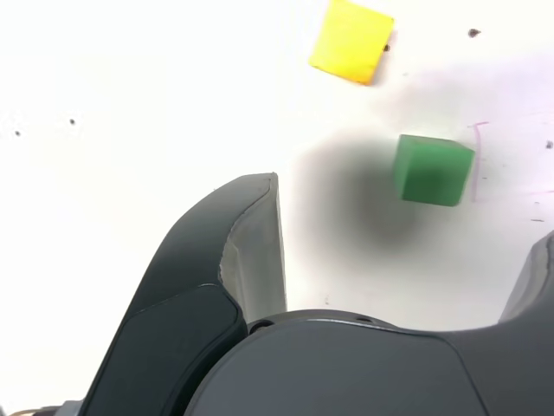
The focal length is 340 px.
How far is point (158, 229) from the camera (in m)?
0.32
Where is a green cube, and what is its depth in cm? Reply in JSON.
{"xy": [433, 170], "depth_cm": 22.6}
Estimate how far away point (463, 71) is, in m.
0.24
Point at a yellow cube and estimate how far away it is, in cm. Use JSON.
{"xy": [351, 41], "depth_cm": 20.4}
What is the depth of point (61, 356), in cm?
40.1
